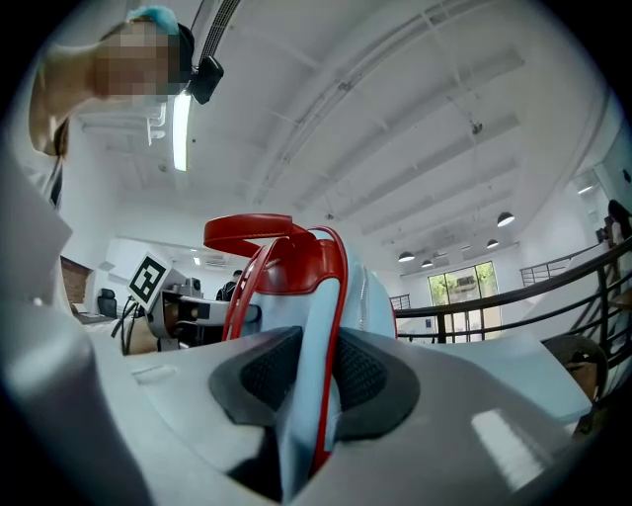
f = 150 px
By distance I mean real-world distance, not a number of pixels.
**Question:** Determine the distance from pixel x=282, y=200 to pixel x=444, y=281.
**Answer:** Looks like 8801 millimeters.

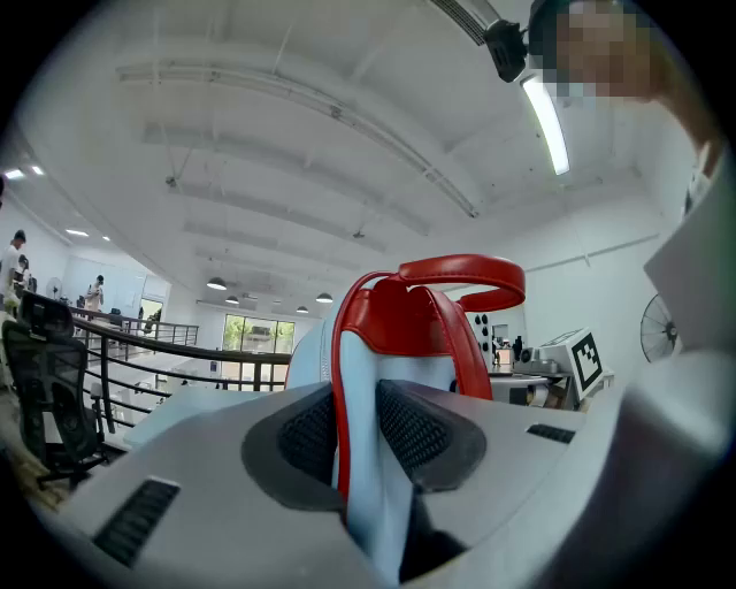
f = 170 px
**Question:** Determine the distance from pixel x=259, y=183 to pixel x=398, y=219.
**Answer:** Looks like 2974 millimeters.

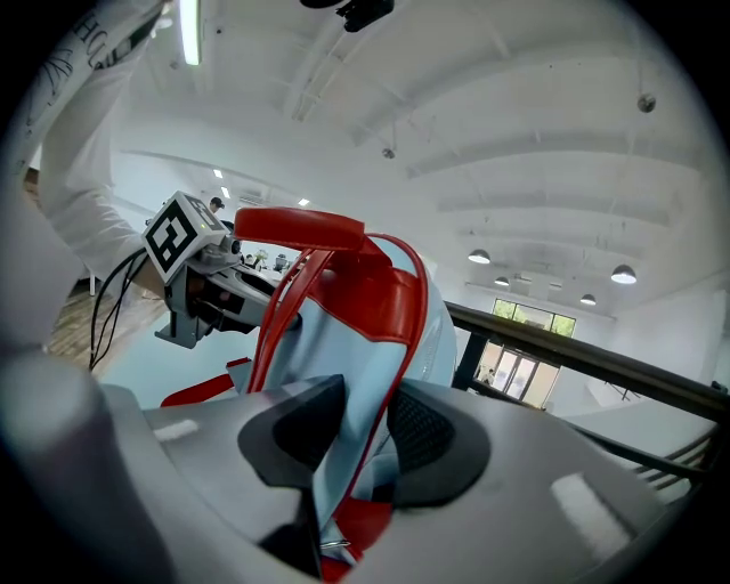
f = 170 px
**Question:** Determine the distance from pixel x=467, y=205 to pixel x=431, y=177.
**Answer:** Looks like 1429 millimeters.

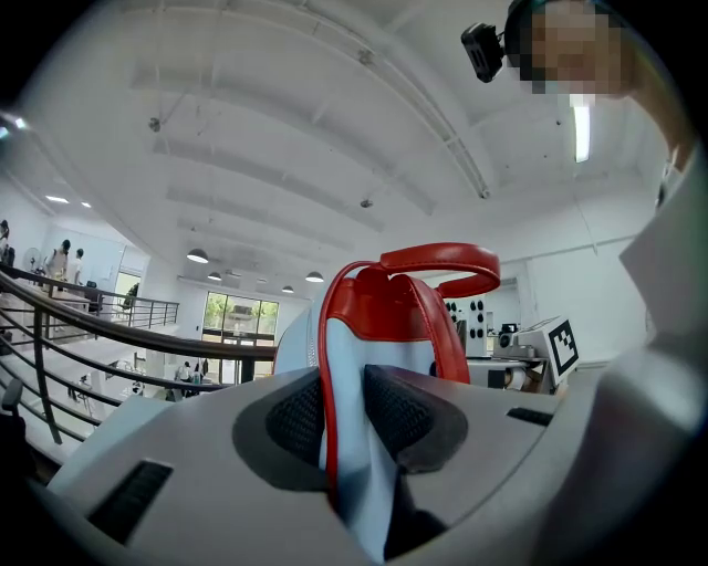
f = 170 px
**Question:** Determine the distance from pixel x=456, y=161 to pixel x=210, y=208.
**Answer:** Looks like 5574 millimeters.

